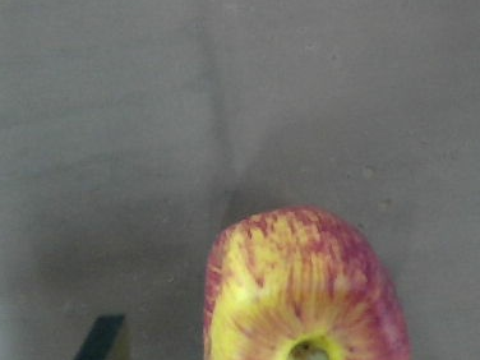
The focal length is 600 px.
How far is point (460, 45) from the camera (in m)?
0.210
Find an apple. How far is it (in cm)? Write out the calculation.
Location: (305, 342)
Edges: (204, 326), (405, 326)
Apparent size = 405 - 204 = 201 px
Physical size ≈ 5.6 cm
Distance = focal length * physical size / apparent size = 600 * 5.6 / 201 = 16.7 cm
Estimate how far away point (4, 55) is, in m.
0.205
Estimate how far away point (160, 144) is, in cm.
21.1
